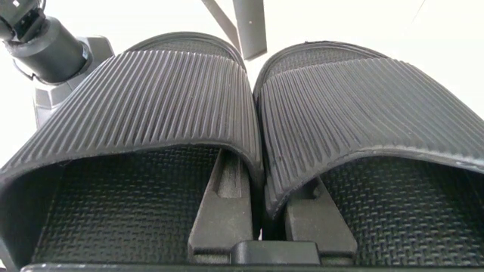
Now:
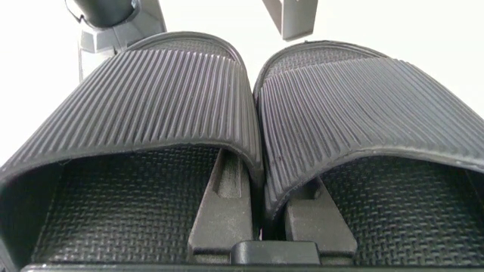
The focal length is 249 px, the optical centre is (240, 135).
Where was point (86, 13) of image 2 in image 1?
[38, 72]
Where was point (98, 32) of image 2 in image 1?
[52, 87]
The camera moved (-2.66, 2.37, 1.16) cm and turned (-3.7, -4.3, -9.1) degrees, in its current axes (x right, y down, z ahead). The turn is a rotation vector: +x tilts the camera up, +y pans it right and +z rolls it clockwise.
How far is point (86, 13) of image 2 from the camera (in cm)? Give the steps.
Match in image 1: (38, 72)
Lens distortion: small
Corrected for the turn = (38, 72) rotated by (3.7, 4.3, 9.1) degrees = (76, 30)
Parallax in y = 30 − 13 = 17 px
Pixels from centre = 30 − 135 = -105 px
Depth = (focal length × move down − pixels from centre × move ahead) ÷ parallax = (249 × 2.37 − (-105) × 1.16) ÷ 17 = (590.13 − (-121.8)) ÷ 17 = 711.93 ÷ 17 = 41.9 cm
